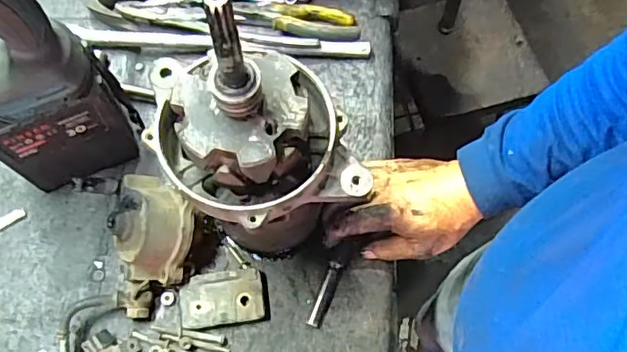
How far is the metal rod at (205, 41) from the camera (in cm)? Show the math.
Endpoints: (76, 35), (371, 54)
True span ≈ 33.2 cm
Apparent span = √((371 - 76)² + (54 - 35)²) = 296 px
Focal length ≈ 550 px
Depth = focal length × true span / apparent span = 550 × 33.2 / 296 = 61.7 cm
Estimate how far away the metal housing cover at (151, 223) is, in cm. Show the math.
Endpoints: (149, 175), (149, 280)
True span ≈ 9.5 cm
Apparent span = 280 - 175 = 105 px
Depth = focal length × true span / apparent span = 550 × 9.5 / 105 = 49.8 cm
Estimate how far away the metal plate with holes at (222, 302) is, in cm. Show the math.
Endpoints: (179, 304), (264, 292)
True span ≈ 8.1 cm
Apparent span = √((264 - 179)² + (304 - 292)²) = 86 px
Depth = focal length × true span / apparent span = 550 × 8.1 / 86 = 51.8 cm
